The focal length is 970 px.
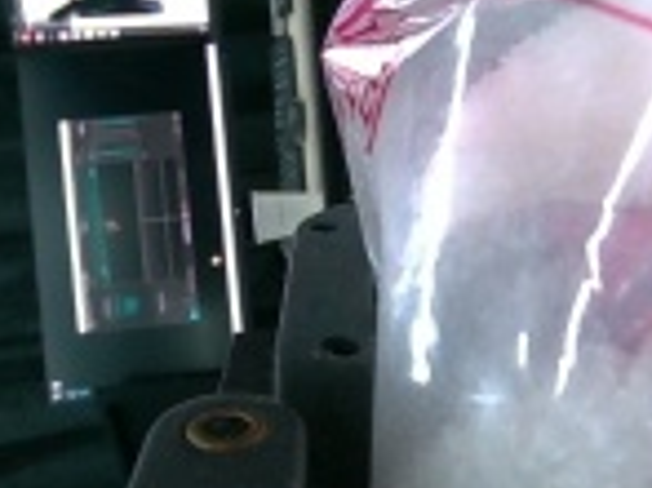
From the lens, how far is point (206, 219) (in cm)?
161.1

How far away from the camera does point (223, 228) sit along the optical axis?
63.40 inches

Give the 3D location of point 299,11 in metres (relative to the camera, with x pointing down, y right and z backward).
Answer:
(-0.312, -0.033, -1.317)

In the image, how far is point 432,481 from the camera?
0.079 m

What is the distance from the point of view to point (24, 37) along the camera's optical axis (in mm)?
1616

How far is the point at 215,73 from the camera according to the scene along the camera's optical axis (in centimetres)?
161.9

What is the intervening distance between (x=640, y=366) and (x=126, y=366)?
5.261 ft

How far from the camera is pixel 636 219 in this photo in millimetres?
66

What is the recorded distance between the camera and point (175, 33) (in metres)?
1.619

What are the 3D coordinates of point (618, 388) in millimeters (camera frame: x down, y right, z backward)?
(10, 20, -66)

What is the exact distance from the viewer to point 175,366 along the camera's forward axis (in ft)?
5.299

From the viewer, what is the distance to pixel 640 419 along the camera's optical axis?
64mm

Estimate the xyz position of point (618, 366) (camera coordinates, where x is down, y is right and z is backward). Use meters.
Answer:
(0.009, 0.021, -0.066)
